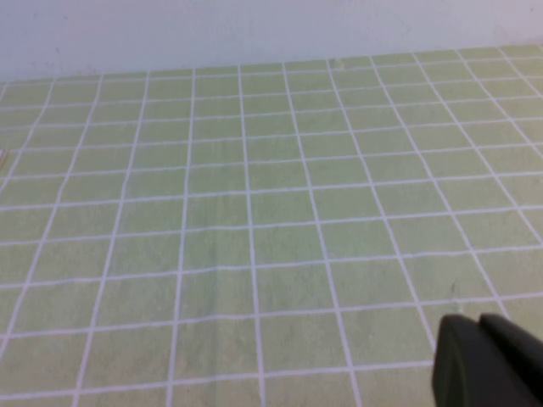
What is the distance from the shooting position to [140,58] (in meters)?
0.552

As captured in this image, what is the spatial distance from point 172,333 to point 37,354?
0.074 meters

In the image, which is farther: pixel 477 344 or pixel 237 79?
pixel 237 79

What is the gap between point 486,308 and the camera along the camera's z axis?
12.04 inches

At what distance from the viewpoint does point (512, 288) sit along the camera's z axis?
0.317 meters

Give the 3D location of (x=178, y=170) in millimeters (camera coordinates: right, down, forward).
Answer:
(-74, -37, 420)

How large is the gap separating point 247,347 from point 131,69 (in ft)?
1.248

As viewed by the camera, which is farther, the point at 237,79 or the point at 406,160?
the point at 237,79

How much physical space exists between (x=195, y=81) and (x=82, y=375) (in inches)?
13.53

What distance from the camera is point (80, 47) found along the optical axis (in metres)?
0.538

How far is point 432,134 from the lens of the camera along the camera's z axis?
452 millimetres

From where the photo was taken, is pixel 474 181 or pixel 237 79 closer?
pixel 474 181

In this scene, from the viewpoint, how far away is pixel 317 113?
484 millimetres

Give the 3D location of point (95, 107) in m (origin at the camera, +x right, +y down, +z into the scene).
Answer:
(-0.169, -0.104, 0.502)

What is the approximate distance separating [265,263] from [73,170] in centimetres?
19.1

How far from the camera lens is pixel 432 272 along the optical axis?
32.8cm

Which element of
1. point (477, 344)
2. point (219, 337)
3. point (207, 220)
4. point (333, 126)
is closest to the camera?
point (477, 344)

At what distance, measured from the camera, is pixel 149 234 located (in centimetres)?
36.1

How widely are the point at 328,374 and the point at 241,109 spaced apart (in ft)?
0.959

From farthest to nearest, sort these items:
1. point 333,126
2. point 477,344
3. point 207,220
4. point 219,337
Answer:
point 333,126, point 207,220, point 219,337, point 477,344

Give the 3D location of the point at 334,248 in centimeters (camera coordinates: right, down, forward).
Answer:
(4.4, 2.3, 34.6)

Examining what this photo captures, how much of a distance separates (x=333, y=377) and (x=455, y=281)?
10.5 centimetres

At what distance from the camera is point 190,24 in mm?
535
